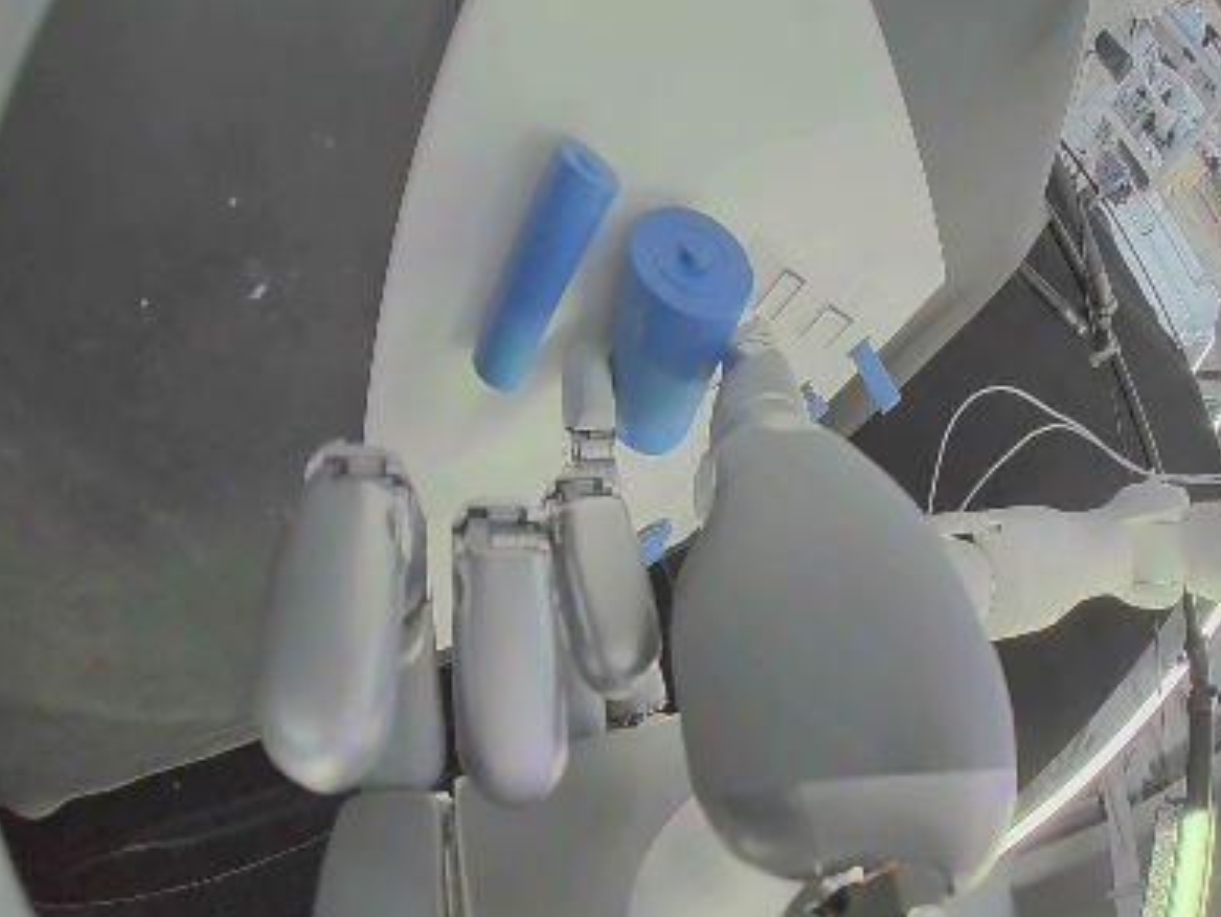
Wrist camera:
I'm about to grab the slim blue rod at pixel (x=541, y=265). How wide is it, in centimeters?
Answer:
Approximately 1.4 cm.
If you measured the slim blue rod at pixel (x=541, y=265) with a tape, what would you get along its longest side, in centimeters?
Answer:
Best guess, 4.9 cm.
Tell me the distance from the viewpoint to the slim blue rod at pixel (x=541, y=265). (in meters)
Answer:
Around 0.079 m.
